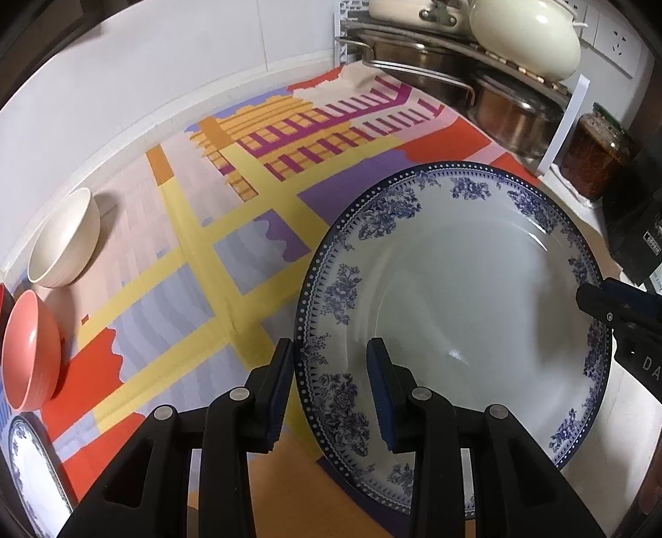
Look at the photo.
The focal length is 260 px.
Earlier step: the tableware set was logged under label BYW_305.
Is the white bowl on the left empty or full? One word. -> Empty
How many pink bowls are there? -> There is one pink bowl.
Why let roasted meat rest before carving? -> Resting helps the meat keep more of its juices when it is cut.
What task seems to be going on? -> The robot seems to be handling dishes on a covered table or counter.
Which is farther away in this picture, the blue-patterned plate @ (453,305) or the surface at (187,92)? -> the surface at (187,92)
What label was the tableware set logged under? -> Label BYW_305
